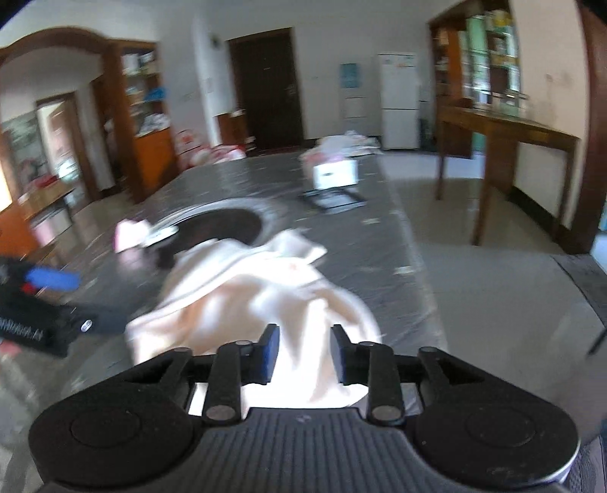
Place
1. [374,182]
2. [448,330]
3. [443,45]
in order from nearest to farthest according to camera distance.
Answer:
[374,182]
[448,330]
[443,45]

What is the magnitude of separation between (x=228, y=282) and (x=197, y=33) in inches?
159.40

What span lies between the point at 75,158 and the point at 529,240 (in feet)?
18.798

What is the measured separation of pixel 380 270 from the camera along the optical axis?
12.81 inches

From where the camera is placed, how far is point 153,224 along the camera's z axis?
561mm

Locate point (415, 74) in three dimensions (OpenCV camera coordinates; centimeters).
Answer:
(148.2, -248.3, 290.9)

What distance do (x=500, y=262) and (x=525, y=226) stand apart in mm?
650

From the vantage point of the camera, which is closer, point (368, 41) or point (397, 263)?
point (397, 263)

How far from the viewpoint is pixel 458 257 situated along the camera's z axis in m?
1.421

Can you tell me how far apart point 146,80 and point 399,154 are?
3.575 m

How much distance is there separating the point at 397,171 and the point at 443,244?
148.7 cm

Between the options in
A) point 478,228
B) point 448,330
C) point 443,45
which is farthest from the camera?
point 443,45

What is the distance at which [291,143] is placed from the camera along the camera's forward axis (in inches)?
164.29

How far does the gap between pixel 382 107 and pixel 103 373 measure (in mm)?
3933

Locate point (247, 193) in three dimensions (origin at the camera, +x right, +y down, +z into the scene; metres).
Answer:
(-0.126, -0.155, 0.619)

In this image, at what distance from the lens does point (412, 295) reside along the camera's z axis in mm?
283

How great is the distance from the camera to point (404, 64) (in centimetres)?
285.4

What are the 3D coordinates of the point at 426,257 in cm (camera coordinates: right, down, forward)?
(68.3, -2.7, 146.4)

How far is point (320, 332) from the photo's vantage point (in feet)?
0.661

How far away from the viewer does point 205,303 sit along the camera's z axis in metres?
0.237

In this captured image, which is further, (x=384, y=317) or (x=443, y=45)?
(x=443, y=45)

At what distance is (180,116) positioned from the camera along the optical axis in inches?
124.98

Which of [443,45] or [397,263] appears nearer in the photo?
[397,263]
